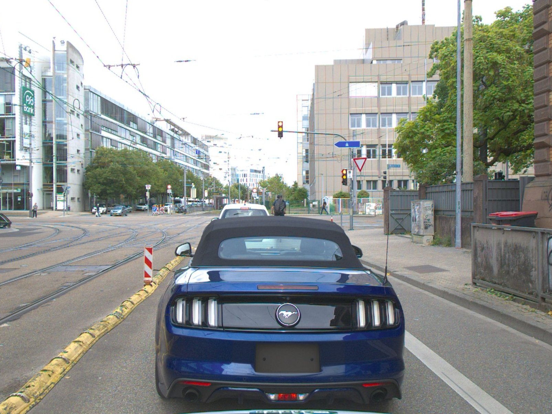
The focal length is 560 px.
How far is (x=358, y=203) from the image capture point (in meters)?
69.3

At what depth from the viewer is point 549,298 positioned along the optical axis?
25.0 ft

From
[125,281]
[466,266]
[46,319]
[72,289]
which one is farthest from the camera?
[466,266]

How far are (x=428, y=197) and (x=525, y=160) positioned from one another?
369 centimetres

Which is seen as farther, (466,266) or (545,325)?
(466,266)

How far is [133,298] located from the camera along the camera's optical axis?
8.50 metres

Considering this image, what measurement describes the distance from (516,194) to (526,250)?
7463 mm

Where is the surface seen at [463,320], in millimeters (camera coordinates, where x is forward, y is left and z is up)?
(7630, -2550, -1471)

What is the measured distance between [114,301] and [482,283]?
6150 millimetres

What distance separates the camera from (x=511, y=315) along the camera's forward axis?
7.47m

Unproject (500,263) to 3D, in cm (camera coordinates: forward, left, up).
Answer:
(887, -353, -85)

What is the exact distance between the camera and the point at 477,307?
8.44m

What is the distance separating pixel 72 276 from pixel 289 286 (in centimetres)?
907

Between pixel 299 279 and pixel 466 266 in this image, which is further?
pixel 466 266

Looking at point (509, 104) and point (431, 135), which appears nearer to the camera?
point (509, 104)

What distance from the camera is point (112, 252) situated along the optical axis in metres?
17.3

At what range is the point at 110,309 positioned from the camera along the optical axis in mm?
7925

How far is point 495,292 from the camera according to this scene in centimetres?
891

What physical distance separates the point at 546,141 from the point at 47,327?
10.6 meters

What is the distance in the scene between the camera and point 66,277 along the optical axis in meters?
11.4

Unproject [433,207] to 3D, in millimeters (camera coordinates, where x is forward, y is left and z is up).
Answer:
(18129, -5084, -10)

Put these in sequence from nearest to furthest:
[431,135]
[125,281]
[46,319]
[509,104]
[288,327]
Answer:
[288,327]
[46,319]
[125,281]
[509,104]
[431,135]

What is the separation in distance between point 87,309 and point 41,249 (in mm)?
11665
